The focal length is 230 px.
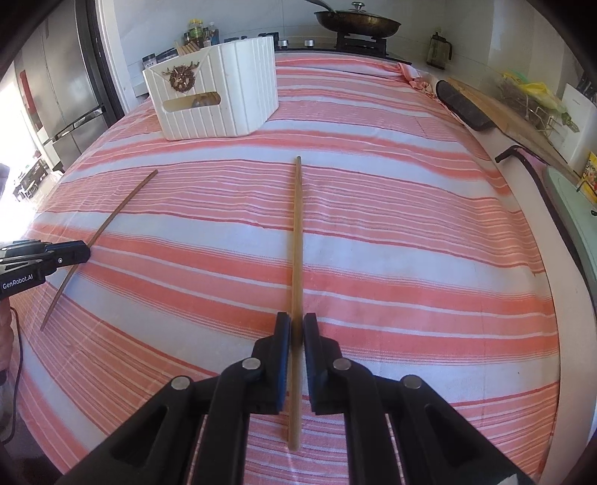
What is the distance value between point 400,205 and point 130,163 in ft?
1.148

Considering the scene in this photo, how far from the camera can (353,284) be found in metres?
0.143

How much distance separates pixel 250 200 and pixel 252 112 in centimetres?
14.0

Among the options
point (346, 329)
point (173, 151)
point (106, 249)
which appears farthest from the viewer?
point (173, 151)

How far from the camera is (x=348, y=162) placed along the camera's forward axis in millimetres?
212

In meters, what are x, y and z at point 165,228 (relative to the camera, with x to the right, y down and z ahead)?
(-0.111, -0.025, 0.175)

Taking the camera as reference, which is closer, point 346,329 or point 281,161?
point 346,329

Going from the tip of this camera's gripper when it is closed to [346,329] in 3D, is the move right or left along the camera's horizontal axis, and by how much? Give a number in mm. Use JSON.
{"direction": "right", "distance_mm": 29}

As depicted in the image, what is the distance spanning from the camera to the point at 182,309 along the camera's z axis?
0.448ft

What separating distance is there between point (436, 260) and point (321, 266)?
8.8 centimetres

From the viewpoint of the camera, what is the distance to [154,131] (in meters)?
0.304

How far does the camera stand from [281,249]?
160mm

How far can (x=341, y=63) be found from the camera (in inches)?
17.09

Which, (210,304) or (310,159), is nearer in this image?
(210,304)

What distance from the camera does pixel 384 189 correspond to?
190 millimetres

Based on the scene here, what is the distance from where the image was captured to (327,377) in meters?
0.073

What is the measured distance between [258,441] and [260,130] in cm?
30.9

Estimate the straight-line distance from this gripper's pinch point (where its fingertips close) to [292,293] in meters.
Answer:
0.019

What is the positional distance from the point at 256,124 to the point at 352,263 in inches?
8.65

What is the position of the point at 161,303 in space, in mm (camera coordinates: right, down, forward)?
(-93, 32, 138)

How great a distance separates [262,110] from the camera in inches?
9.96

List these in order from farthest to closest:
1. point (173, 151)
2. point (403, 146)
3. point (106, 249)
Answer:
point (173, 151) > point (403, 146) > point (106, 249)

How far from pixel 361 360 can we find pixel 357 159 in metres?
0.188

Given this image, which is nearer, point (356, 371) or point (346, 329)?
point (356, 371)

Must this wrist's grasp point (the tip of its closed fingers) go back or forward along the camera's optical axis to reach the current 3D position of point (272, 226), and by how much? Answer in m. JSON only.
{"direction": "forward", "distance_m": 0.042}

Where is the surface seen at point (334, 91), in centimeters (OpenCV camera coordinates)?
(7.4, -31.1, 34.2)

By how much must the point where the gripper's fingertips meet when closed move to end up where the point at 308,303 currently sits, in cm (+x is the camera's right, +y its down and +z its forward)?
(0.8, -0.9, 0.8)
